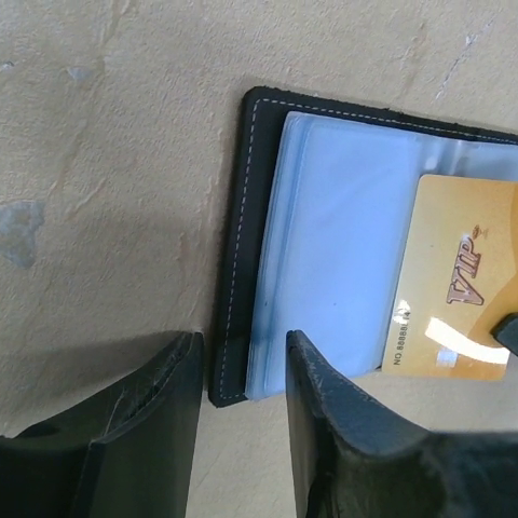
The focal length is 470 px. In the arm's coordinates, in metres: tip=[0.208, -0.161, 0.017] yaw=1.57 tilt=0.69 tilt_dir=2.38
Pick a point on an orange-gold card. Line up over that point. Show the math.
Orange-gold card: pixel (480, 218)
Where the gripper would land: (235, 335)
Error right in the image ~ 0.097 m
Error up in the image ~ 0.031 m
Image right, in the arm's axes = (cos(yaw), sin(yaw)) = (cos(1.57), sin(1.57)) = (0.001, 1.000)
Image up, in the arm's axes = (-sin(yaw), cos(yaw)) = (-1.000, 0.001)
Move = error right * image right + error up * image up = 0.097 * (0.001, 1.000) + 0.031 * (-1.000, 0.001) = (-0.031, 0.097) m
New position = tip + move = (0.208, -0.161) + (-0.031, 0.097) = (0.177, -0.064) m
Distance to move = sqrt((-0.031)**2 + 0.097**2) = 0.102 m
Already lined up (within 0.02 m)? 0.102 >= 0.02, so no
